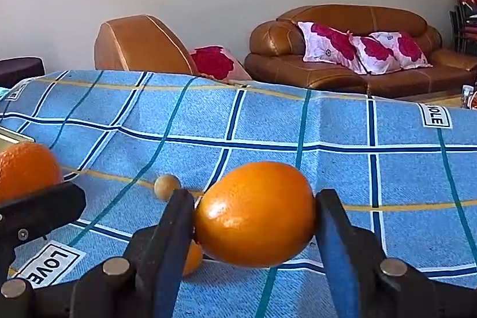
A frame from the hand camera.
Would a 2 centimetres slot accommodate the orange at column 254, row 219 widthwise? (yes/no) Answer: no
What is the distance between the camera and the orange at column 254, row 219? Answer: 9.9 centimetres
